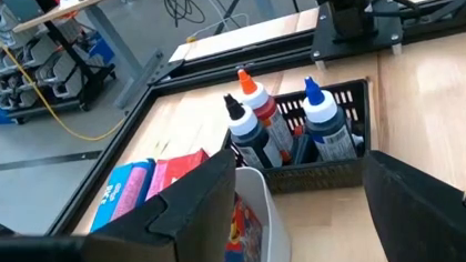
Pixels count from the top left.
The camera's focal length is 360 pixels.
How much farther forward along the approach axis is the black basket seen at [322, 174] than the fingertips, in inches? 7.6 in.
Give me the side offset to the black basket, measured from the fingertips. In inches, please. 1.5 in right.
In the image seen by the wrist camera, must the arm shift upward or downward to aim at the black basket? Down.
